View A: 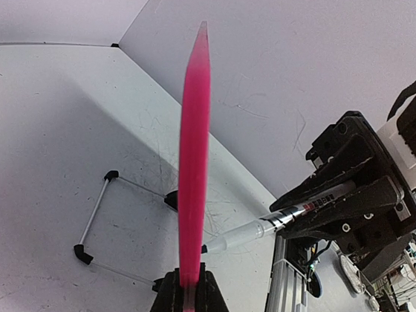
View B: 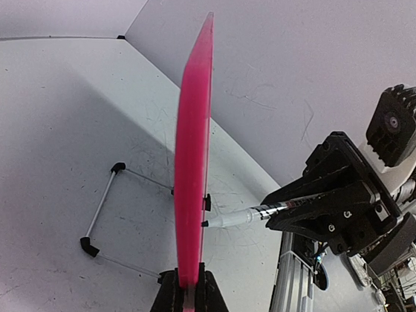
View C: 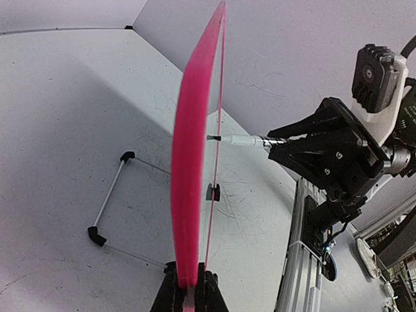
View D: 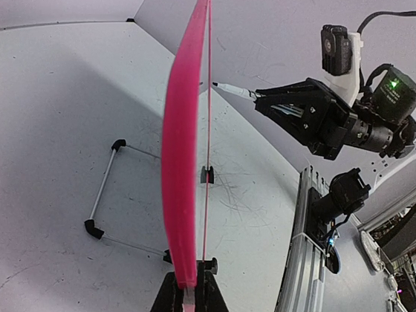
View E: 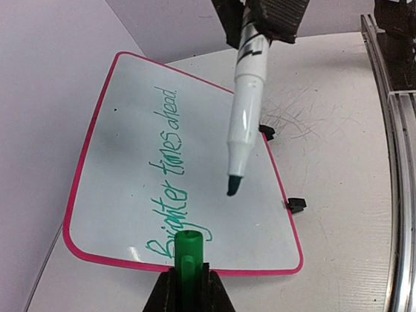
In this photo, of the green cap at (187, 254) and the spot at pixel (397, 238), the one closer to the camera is the green cap at (187, 254).
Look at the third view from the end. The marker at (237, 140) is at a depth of 19.9 cm.
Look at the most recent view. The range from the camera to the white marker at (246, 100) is 7.0 cm.
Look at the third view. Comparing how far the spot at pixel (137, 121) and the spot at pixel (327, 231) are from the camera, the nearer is the spot at pixel (137, 121).
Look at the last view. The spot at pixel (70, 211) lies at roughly 19.0 cm from the camera.
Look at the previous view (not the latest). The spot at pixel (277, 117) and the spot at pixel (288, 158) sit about 49.4 cm from each other.
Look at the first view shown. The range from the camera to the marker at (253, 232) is 11.5 cm.
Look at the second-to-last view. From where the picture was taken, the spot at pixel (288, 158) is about 74.1 cm away.
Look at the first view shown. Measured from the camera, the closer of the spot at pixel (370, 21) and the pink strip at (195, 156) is the pink strip at (195, 156).
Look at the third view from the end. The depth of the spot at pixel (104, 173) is 33.2 cm.
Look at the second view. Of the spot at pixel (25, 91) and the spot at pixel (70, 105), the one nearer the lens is the spot at pixel (25, 91).
